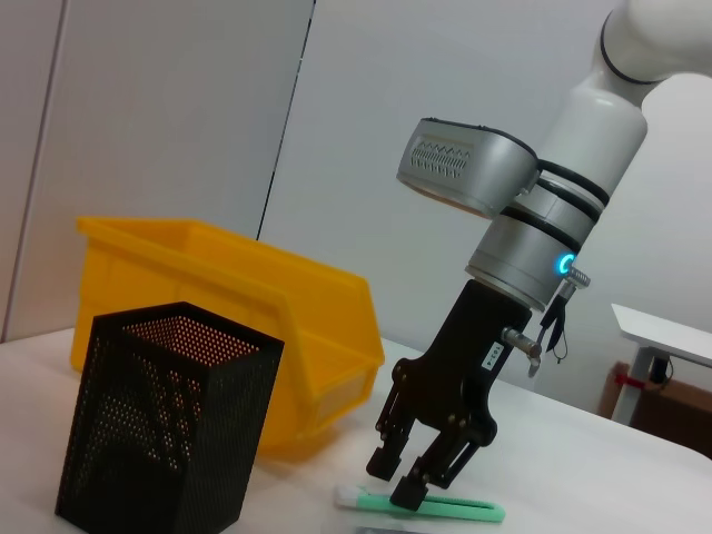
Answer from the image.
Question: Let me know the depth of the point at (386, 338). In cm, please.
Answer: 88.8 cm

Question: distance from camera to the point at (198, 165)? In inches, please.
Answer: 28.6 in

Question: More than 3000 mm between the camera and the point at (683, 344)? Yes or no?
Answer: No

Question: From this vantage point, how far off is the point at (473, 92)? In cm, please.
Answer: 81.7 cm

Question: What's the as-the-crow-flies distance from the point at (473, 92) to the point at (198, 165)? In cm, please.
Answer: 33.8 cm

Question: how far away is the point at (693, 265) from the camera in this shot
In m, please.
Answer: 2.552 m

